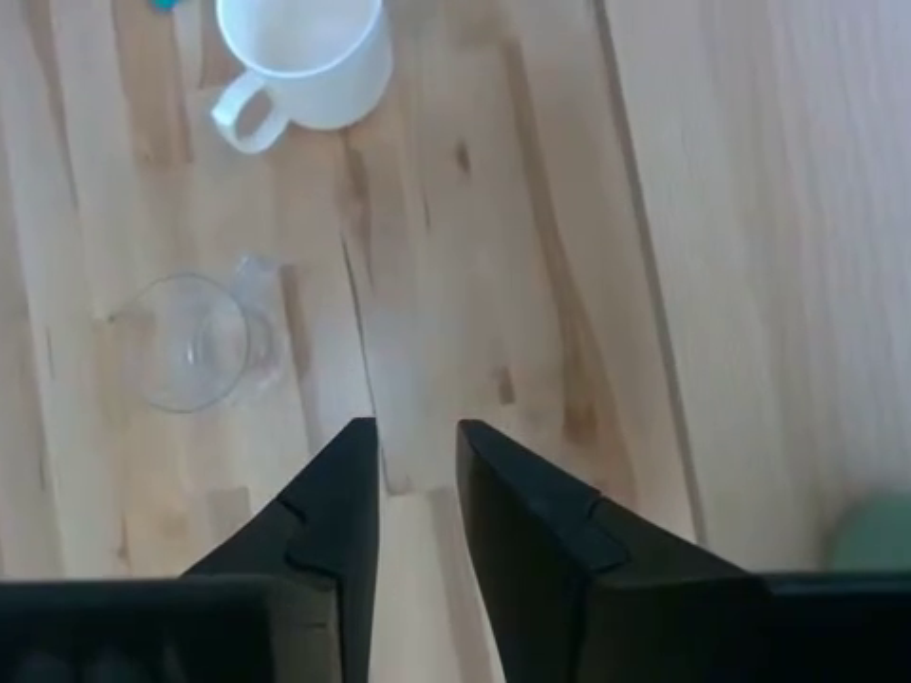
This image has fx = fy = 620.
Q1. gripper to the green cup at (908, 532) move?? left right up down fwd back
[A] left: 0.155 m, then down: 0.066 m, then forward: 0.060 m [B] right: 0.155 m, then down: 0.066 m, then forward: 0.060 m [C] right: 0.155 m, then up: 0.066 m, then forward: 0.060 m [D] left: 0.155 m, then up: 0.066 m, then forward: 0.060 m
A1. B

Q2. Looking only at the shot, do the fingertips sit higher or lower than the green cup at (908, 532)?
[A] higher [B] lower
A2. A

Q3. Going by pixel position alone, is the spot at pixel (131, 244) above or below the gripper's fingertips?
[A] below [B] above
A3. B

